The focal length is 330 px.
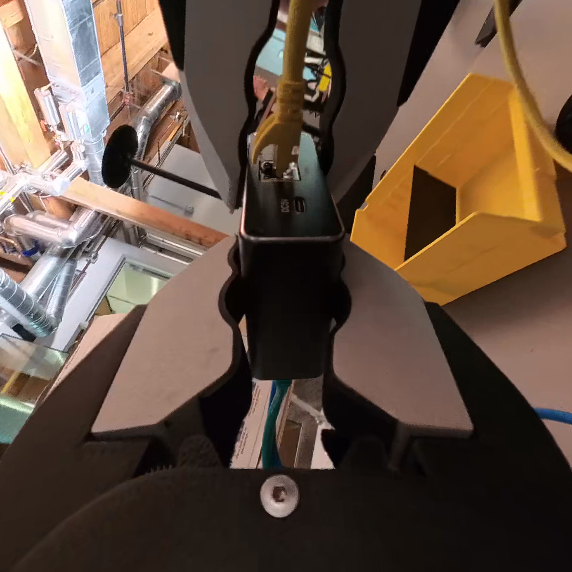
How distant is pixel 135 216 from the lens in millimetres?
3144

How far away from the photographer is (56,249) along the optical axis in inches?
133.52

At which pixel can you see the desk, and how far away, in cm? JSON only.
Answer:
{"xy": [537, 361], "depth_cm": 28.8}

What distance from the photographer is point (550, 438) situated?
0.205ft

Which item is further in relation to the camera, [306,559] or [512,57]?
[512,57]

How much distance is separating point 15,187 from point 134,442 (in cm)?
345.7

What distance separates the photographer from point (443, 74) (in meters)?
0.765

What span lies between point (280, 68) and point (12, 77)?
3.397 m

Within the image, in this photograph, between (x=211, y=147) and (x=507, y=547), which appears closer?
(x=507, y=547)

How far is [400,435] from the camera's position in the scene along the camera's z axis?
0.064m

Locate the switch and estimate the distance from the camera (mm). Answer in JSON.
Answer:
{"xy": [289, 279], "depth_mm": 92}

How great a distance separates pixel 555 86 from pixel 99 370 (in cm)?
52.8

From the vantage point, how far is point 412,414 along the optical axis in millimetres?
66

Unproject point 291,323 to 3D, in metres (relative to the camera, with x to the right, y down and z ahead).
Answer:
(0.002, 0.011, 0.103)

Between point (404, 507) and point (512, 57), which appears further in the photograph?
point (512, 57)

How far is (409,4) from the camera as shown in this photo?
0.100 meters

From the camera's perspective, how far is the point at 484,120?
0.392 metres

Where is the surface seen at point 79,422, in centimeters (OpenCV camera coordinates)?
(-4.0, 2.6, 6.7)
